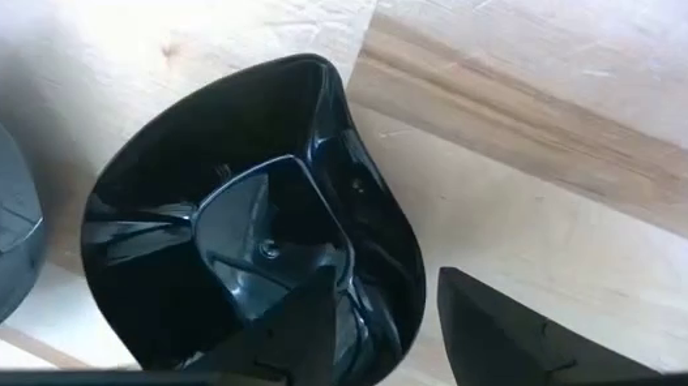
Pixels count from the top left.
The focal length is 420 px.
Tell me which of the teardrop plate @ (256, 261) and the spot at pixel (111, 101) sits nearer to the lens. teardrop plate @ (256, 261)
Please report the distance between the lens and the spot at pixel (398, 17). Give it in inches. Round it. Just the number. 4
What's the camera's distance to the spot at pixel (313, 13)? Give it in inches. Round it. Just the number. 5
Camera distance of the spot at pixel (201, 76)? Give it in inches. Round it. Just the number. 5
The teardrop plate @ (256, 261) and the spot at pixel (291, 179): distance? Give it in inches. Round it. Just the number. 1
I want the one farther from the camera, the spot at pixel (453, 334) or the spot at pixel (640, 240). spot at pixel (640, 240)
